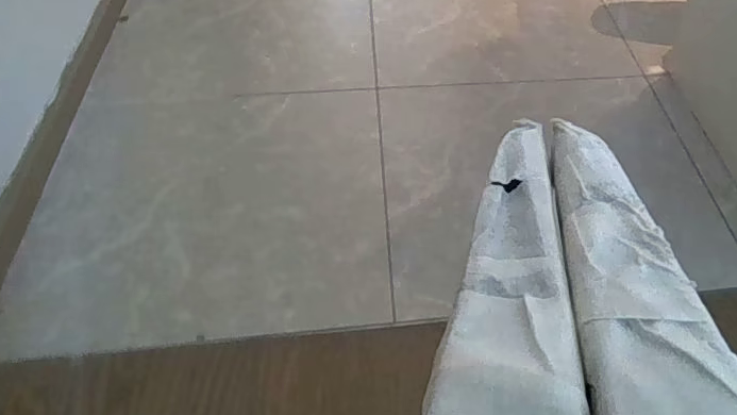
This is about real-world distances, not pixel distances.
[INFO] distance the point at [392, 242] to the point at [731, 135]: 0.68 metres
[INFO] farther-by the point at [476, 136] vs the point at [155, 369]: 0.32 metres
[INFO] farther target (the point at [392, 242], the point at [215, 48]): The point at [215, 48]
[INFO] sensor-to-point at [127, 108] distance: 1.48 metres
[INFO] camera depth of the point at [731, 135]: 1.23 metres
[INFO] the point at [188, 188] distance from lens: 1.30 metres
